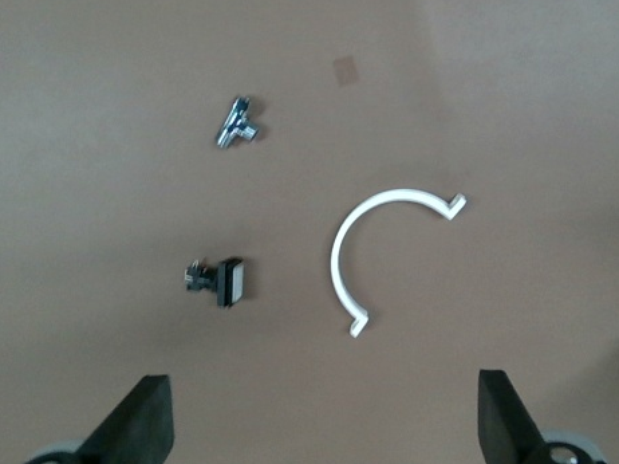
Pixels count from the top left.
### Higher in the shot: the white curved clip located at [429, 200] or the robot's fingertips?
The white curved clip located at [429, 200]

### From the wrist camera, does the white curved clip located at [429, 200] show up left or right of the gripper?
Right

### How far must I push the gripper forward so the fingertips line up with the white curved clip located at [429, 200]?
417 millimeters

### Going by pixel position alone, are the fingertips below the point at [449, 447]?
No

